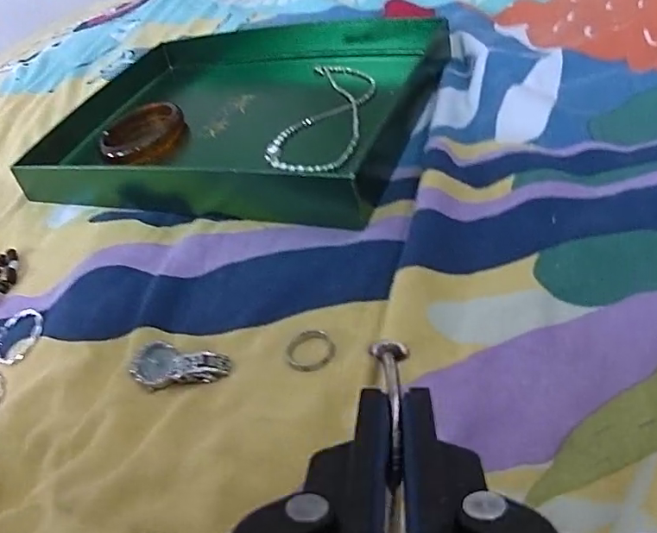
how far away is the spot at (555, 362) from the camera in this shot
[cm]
Roughly 17.7 cm from the viewpoint.

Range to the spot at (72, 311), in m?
Roughly 0.271 m from the viewpoint.

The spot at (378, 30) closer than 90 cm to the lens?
yes

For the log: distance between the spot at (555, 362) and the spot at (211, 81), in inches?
About 15.8 in, straight-line.

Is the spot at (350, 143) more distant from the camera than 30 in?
no

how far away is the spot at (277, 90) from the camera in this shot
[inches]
Maybe 16.3 in.

